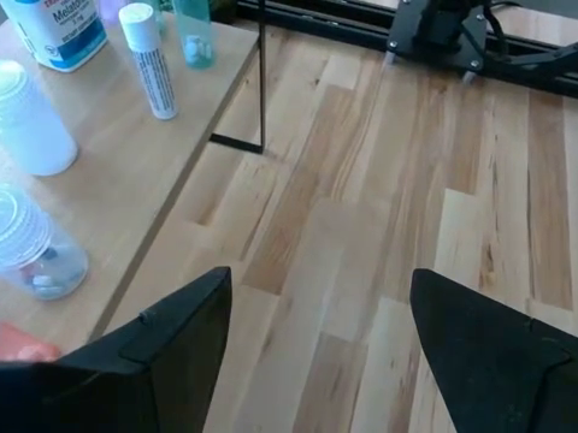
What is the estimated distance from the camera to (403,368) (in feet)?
1.08

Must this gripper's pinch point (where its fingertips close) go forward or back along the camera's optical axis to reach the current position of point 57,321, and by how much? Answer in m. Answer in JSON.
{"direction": "forward", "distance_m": 0.087}

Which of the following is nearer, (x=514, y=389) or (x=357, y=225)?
(x=514, y=389)

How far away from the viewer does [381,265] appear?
0.38 m

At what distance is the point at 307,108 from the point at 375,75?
0.11 meters

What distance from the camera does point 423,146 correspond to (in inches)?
17.92

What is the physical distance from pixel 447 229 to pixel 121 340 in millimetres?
386

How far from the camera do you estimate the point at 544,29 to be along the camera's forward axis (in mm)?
564

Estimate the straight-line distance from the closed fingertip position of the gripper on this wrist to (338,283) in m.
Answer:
0.26

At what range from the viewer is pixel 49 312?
19.9 centimetres

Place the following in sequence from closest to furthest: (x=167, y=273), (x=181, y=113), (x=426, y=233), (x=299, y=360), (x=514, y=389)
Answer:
(x=514, y=389)
(x=181, y=113)
(x=299, y=360)
(x=167, y=273)
(x=426, y=233)

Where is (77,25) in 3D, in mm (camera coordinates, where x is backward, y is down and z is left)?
(-272, -133, 147)

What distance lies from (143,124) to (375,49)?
0.39 m

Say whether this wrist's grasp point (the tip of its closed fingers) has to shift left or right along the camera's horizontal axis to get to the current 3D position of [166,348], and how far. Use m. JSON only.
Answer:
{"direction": "left", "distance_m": 0.031}

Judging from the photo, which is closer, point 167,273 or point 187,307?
point 187,307

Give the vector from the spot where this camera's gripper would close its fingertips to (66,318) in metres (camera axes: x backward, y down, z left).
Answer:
(-0.088, 0.032, 0.124)

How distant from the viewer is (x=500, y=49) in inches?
20.20

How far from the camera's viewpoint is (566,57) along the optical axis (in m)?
0.47

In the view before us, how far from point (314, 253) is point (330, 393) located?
5.02 inches

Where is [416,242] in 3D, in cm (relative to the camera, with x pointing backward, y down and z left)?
(-39.1, 2.6, -12.8)

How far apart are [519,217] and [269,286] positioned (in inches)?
10.84

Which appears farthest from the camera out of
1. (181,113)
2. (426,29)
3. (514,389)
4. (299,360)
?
(426,29)

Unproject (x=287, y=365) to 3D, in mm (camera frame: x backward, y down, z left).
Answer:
(-329, 126, 1)

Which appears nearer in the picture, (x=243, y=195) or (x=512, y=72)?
(x=243, y=195)

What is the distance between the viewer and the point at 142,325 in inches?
2.74

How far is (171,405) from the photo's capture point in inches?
2.47

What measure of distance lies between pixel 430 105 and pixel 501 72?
11.5 centimetres
